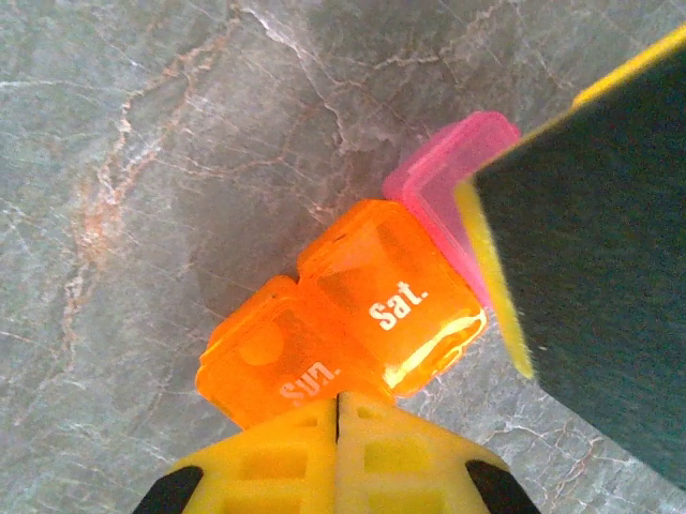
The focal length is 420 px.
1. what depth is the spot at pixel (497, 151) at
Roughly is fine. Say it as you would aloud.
Ninety-two millimetres
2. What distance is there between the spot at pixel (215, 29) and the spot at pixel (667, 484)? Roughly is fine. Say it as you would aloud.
Two hundred four millimetres
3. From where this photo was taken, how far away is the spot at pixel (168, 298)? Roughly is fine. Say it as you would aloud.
One hundred five millimetres
